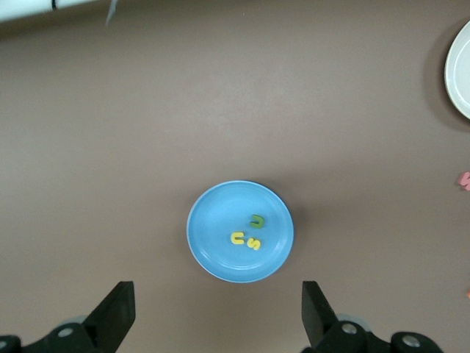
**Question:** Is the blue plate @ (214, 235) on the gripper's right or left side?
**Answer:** left

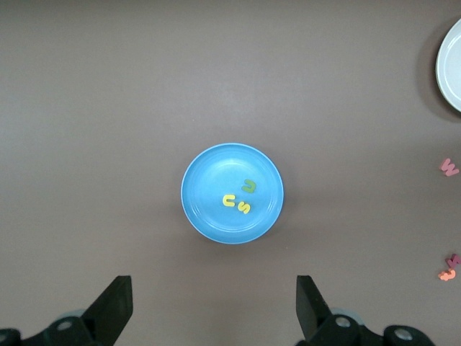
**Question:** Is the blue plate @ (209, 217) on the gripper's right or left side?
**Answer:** left

